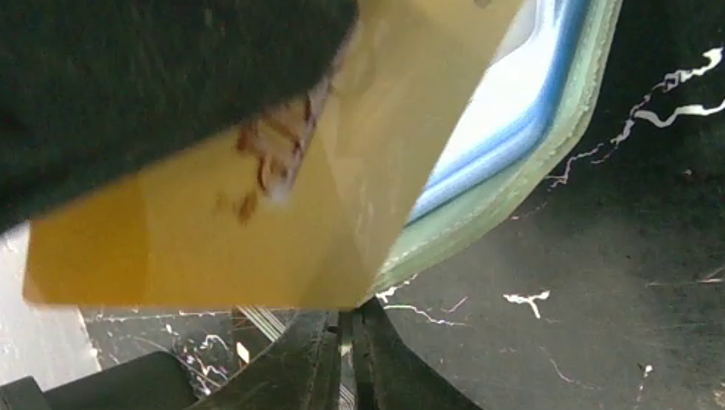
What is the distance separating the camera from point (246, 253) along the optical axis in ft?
0.296

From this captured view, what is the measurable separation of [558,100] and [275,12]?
0.098 metres

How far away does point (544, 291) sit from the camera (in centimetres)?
17.4

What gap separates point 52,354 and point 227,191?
62.9 centimetres

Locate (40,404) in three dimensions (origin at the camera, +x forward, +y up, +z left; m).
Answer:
(0.363, -0.117, 0.188)

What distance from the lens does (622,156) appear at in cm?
14.6

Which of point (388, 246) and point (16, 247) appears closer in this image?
point (388, 246)

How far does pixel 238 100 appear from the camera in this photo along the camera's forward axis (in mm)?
68

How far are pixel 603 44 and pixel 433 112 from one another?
7.2 cm

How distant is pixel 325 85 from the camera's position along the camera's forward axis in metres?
0.078

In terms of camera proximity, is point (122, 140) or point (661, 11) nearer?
point (122, 140)

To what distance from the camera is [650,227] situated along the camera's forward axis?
145 millimetres

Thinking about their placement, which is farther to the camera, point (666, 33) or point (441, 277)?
point (441, 277)

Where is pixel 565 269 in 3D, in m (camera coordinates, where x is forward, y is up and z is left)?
(0.167, -0.017, -0.053)

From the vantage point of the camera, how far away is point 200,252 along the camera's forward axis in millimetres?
86

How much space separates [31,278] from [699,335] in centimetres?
13.6

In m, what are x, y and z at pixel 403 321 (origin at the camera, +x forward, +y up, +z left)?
(0.226, -0.041, -0.015)

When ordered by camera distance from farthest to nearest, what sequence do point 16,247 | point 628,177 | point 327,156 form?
point 16,247, point 628,177, point 327,156

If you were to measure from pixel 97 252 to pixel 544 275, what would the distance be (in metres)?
0.126

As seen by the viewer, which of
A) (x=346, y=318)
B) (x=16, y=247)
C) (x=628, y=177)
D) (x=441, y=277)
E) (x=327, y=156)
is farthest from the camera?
(x=16, y=247)

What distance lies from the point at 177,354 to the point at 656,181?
0.365 meters

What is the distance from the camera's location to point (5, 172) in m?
0.060

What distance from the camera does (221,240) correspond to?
87mm
